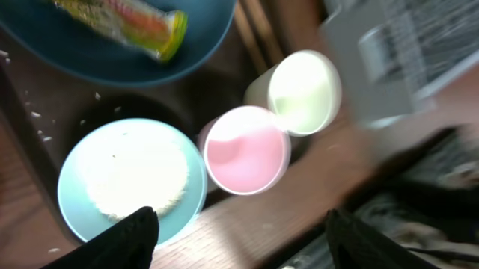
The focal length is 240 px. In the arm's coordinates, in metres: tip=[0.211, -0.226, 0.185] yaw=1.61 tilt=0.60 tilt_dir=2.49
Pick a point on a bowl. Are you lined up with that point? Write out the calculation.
Bowl: pixel (147, 131)
Going straight down, the gripper lands at: (173, 166)
Offset right in the image: about -0.027 m
Offset up in the image: about 0.036 m
Image right, in the arm's axes = (cos(yaw), sin(yaw)) = (cos(1.61), sin(1.61)) = (-0.039, 0.999)
Image up, in the arm's axes = (-sin(yaw), cos(yaw)) = (-0.999, -0.039)
Move = offset right * image right + offset up * image up = -0.027 * (-0.039, 0.999) + 0.036 * (-0.999, -0.039) = (-0.035, -0.028) m
Target = tip + move = (0.211, -0.226) + (-0.035, -0.028) = (0.176, -0.254) m
Length of the move = sqrt((-0.035)^2 + (-0.028)^2) = 0.045 m
Lined up (within 0.02 m)? 0.045 >= 0.02, so no
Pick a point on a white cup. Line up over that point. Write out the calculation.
White cup: pixel (296, 90)
Going straight down, the gripper lands at: (173, 166)
Offset right in the image: about 0.100 m
Offset up in the image: about 0.075 m
Image right, in the arm's axes = (cos(yaw), sin(yaw)) = (cos(1.61), sin(1.61)) = (-0.039, 0.999)
Image up, in the arm's axes = (-sin(yaw), cos(yaw)) = (-0.999, -0.039)
Move = offset right * image right + offset up * image up = 0.100 * (-0.039, 0.999) + 0.075 * (-0.999, -0.039) = (-0.079, 0.097) m
Target = tip + move = (0.211, -0.226) + (-0.079, 0.097) = (0.132, -0.129) m
Length of the move = sqrt((-0.079)^2 + 0.097^2) = 0.125 m
Lined up already (within 0.02 m)? 0.125 >= 0.02, so no
